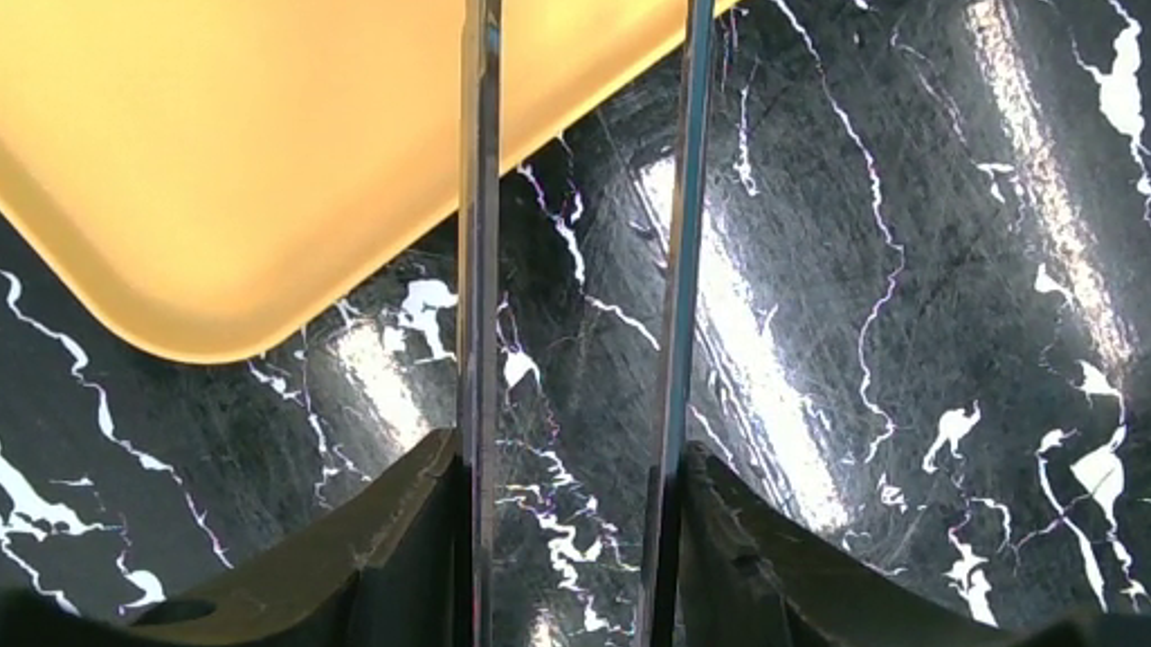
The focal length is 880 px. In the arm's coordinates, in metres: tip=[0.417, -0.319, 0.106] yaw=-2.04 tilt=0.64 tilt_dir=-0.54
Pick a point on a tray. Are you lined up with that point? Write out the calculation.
Tray: at (167, 14)
Where the gripper would land, going straight down: (557, 338)
Offset right in the picture ~ -0.095 m
Offset up in the picture ~ 0.081 m
Picture right, in the arm's axes = (cos(yaw), sin(yaw)) = (cos(-2.04), sin(-2.04)) = (-0.452, -0.892)
Picture up, in the arm's axes = (-sin(yaw), cos(yaw)) = (0.892, -0.452)
Move = offset right * picture right + offset up * picture up = -0.095 * (-0.452, -0.892) + 0.081 * (0.892, -0.452) = (0.115, 0.048) m
Goal = tip + move = (0.417, -0.319) + (0.115, 0.048) = (0.532, -0.271) m
Distance to move = sqrt(0.115**2 + 0.048**2) = 0.125 m
Lined up (within 0.02 m)? 0.125 >= 0.02, so no
